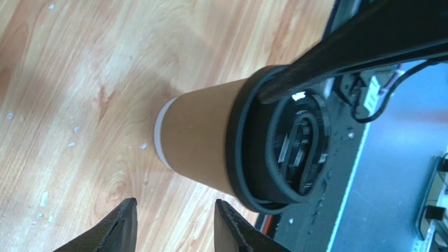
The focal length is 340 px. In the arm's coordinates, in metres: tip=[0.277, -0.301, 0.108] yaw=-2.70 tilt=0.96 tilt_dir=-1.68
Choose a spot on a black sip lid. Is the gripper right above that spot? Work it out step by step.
Black sip lid: at (276, 131)
Going straight down, the gripper lands at: (84, 182)
Offset right in the picture ≈ 0.053 m
Offset up in the picture ≈ 0.036 m
Picture right, in the arm's axes = (cos(yaw), sin(yaw)) = (cos(-2.70), sin(-2.70)) = (-0.904, -0.427)
Picture up, in the arm's axes = (-sin(yaw), cos(yaw)) = (0.427, -0.904)
Move = offset right × picture right + offset up × picture up = 0.053 × (-0.904, -0.427) + 0.036 × (0.427, -0.904) = (-0.033, -0.055) m
Target = tip + move = (0.277, -0.301) + (-0.033, -0.055) = (0.244, -0.356) m
Length of the move = √((-0.033)² + (-0.055)²) = 0.064 m
Lined up (within 0.02 m)? 0.064 ≥ 0.02, so no
